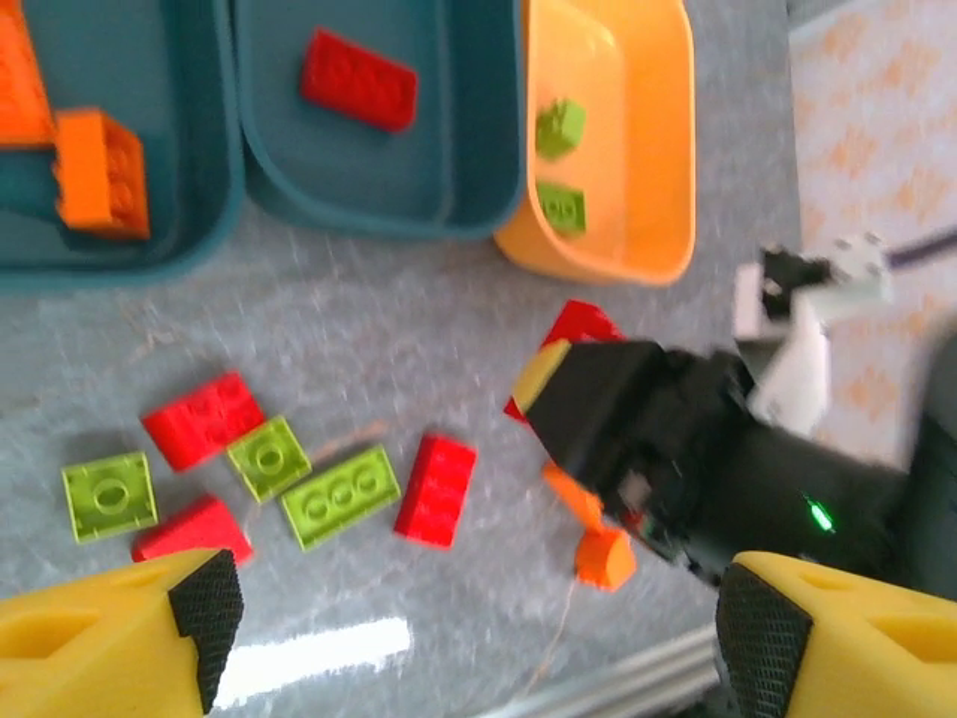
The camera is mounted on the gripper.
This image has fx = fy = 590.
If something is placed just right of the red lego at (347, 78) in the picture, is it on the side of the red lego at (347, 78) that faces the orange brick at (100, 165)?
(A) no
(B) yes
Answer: A
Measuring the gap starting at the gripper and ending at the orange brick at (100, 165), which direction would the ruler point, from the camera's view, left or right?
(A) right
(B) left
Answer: B
